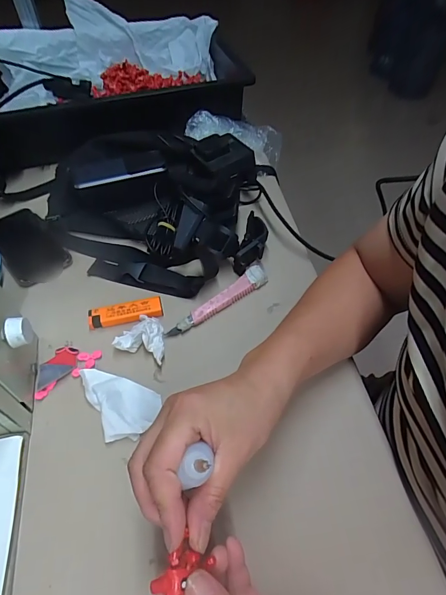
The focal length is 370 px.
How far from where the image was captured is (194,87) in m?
0.559

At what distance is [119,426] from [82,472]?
0.047m

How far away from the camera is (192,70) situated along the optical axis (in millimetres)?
746

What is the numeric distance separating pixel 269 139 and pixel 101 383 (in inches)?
18.65

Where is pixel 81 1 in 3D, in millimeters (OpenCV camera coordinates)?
(-277, -577, 723)

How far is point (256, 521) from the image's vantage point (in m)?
0.301

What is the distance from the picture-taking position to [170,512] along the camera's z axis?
0.215 metres

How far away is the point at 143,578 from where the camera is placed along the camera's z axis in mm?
276

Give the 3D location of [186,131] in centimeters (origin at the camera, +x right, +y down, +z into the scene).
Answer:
(-5.9, -26.9, 60.1)

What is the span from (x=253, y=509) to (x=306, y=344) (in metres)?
0.142

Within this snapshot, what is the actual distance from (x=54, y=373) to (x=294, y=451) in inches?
9.43

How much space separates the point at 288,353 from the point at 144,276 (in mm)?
214

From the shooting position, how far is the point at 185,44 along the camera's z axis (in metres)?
0.757

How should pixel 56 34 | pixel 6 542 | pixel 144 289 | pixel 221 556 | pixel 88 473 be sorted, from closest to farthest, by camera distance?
pixel 221 556 < pixel 6 542 < pixel 88 473 < pixel 144 289 < pixel 56 34

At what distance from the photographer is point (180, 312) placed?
0.436 m

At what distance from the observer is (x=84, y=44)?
2.444 feet

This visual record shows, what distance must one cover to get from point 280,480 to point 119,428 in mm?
149

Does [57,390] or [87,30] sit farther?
[87,30]

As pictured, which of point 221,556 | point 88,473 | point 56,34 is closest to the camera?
point 221,556

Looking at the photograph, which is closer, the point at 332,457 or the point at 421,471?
the point at 421,471

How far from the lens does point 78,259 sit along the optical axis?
0.481m

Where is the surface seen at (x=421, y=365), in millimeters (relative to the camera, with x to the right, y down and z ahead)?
(141, 48, 264)

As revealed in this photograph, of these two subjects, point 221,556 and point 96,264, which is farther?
point 96,264
